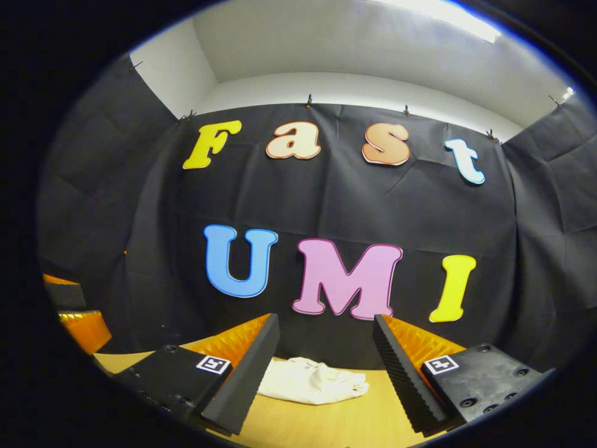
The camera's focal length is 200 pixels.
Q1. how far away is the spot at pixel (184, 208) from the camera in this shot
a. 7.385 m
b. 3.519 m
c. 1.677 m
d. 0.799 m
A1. d.

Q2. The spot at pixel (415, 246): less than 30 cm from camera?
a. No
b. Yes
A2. a.

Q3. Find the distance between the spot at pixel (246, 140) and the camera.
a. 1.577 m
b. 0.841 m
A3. b.

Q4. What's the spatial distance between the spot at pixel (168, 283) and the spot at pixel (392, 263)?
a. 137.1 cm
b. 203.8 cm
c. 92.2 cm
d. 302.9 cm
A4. c.

